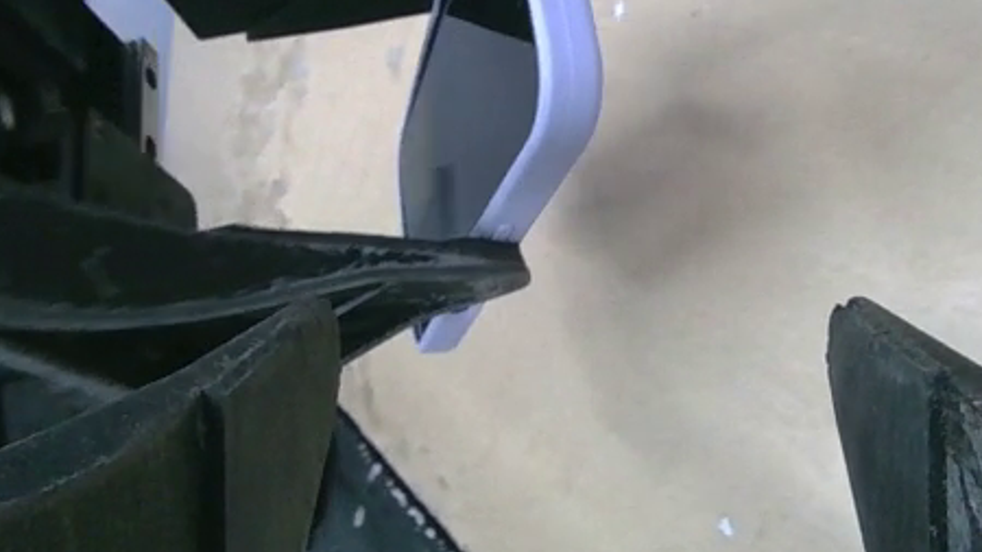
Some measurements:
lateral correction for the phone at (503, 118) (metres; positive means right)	-0.016
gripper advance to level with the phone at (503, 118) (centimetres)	5.3
